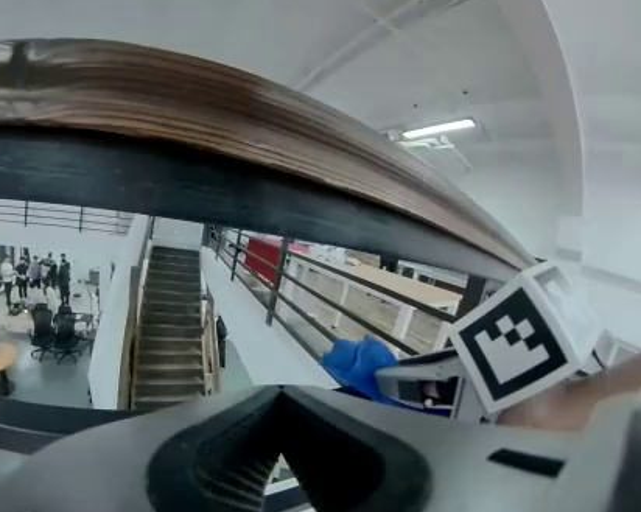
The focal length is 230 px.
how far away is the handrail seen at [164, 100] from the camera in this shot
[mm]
The camera is 135 mm from the handrail seen at [164, 100].
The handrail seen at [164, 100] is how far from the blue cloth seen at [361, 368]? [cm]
Around 32.0 cm.
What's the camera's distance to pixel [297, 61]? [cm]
Looks like 312.9 cm.
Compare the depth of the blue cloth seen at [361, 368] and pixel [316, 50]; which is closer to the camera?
Looks like the blue cloth seen at [361, 368].
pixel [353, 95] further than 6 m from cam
No.
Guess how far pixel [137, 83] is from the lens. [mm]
It's roughly 130 mm from the lens.
